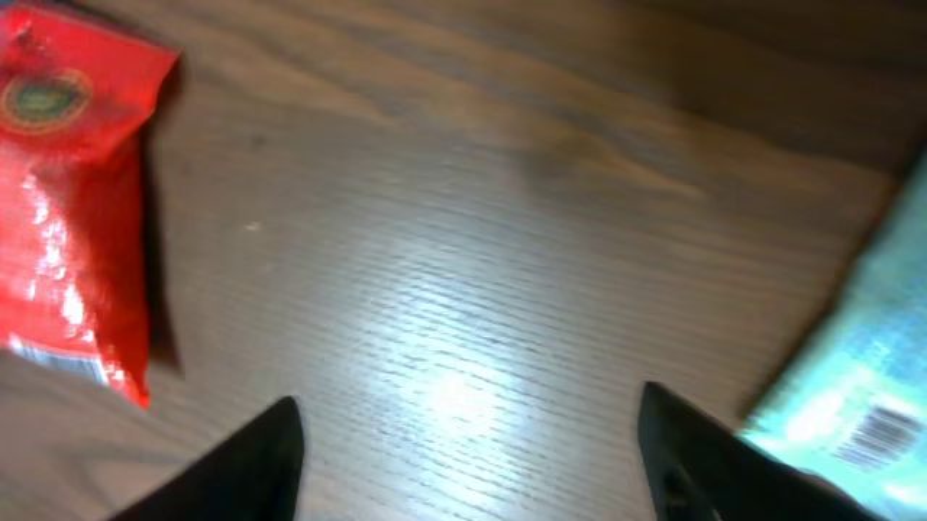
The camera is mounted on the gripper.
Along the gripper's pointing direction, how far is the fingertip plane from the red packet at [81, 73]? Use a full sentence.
Counting only the direction the gripper points, the red packet at [81, 73] is ahead of the jaw tips by 11.7 centimetres.
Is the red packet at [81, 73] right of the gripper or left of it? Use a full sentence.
Horizontally, the red packet at [81, 73] is offset from the gripper to the left.
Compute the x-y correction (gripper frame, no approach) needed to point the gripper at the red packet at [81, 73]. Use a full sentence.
It's 14.4 centimetres to the left and 6.2 centimetres up in the gripper's frame.
